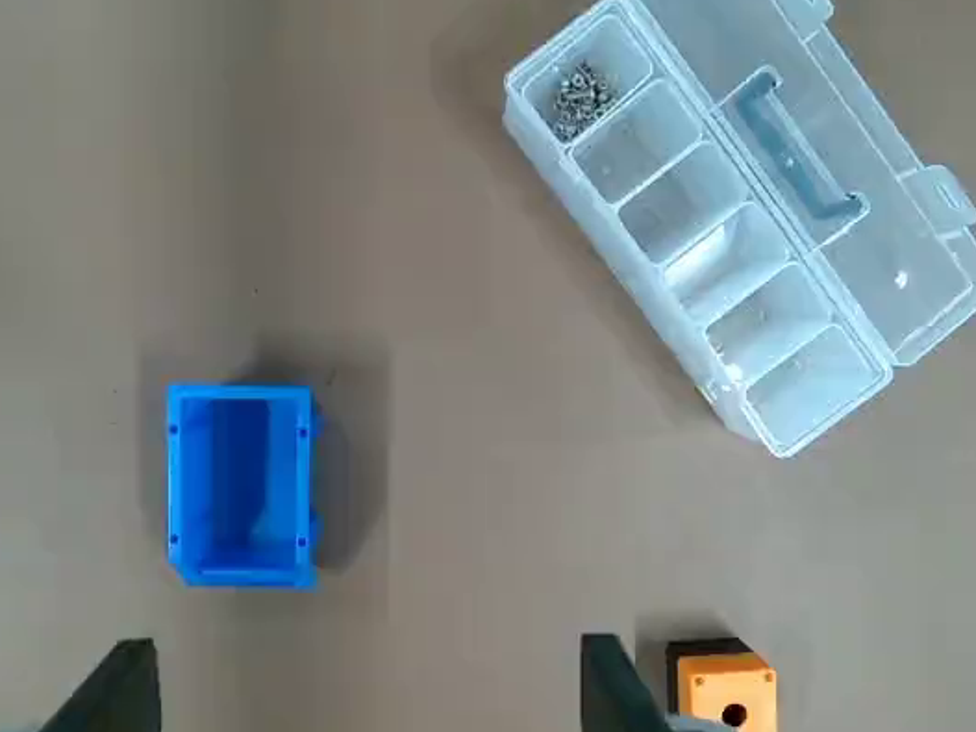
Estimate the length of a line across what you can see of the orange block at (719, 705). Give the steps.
True span ~ 7.9 cm
Edges: (676, 705), (776, 705)
Span in pixels = 776 - 676 = 100 px
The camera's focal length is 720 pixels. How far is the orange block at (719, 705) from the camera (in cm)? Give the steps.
Depth = focal length * true span / span in pixels = 720 * 7.9 / 100 = 56.9 cm
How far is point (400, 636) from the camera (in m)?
0.656
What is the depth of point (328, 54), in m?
0.613
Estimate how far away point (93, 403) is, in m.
0.642
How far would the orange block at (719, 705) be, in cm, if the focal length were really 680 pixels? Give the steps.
Depth = focal length * true span / span in pixels = 680 * 7.9 / 100 = 53.7 cm
